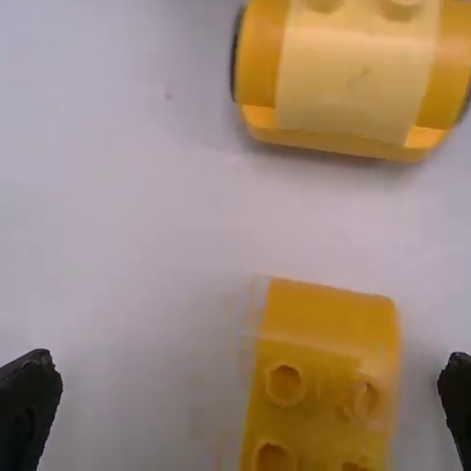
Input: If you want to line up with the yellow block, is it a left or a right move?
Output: right
